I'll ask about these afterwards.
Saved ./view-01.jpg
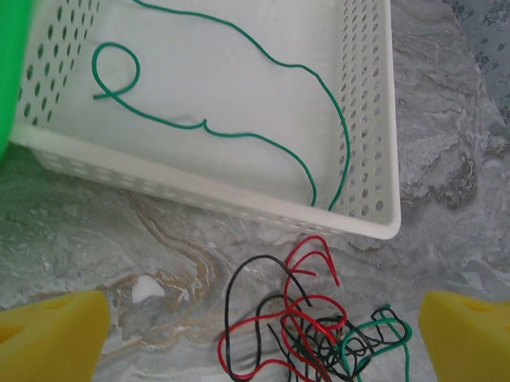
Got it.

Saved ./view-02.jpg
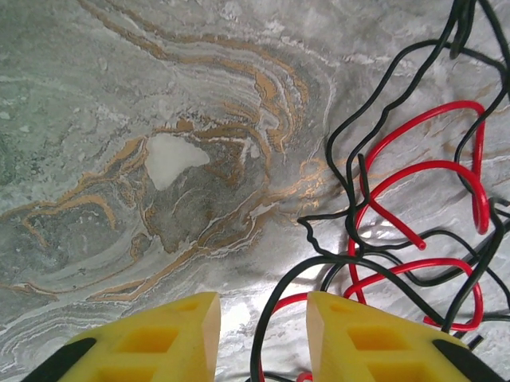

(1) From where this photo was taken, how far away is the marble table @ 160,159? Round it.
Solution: That's 11 centimetres.
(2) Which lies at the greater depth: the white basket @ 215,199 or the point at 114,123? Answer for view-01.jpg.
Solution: It would be the point at 114,123.
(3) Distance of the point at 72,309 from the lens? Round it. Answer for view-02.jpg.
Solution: Roughly 11 centimetres from the viewpoint.
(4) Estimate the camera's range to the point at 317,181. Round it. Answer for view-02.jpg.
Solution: Around 12 centimetres.
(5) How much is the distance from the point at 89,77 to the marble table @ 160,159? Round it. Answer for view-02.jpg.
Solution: About 3 centimetres apart.
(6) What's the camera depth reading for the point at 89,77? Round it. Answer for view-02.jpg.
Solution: 10 centimetres or so.
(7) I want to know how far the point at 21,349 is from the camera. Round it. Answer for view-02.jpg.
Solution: That's 11 centimetres.
